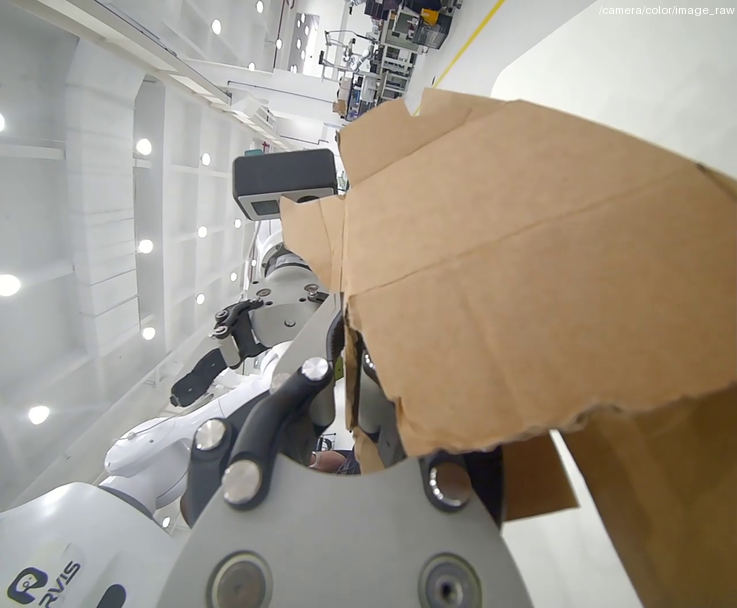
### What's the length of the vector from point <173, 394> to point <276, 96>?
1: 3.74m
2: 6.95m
2

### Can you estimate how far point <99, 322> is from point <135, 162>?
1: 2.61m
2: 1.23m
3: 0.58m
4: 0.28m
1

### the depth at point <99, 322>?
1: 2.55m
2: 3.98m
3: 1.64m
2

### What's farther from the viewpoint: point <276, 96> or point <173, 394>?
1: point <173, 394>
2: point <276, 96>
2

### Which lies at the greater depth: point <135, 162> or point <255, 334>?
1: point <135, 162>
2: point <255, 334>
1

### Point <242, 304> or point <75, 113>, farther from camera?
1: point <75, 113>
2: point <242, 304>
1

